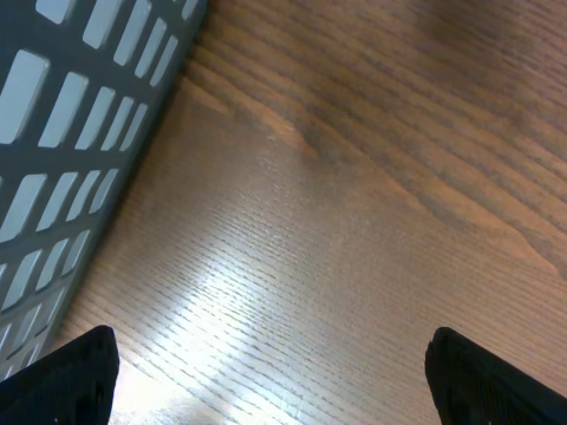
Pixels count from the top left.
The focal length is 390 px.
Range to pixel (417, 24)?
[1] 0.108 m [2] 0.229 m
[2] 0.229 m
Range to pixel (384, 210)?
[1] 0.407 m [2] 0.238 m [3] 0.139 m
[2] 0.238 m
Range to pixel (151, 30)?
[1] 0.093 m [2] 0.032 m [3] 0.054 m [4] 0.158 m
[4] 0.158 m
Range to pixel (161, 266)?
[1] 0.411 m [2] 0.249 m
[2] 0.249 m
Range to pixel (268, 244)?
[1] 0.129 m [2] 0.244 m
[2] 0.244 m
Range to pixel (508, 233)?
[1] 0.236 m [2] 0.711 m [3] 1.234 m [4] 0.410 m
[1] 0.236 m
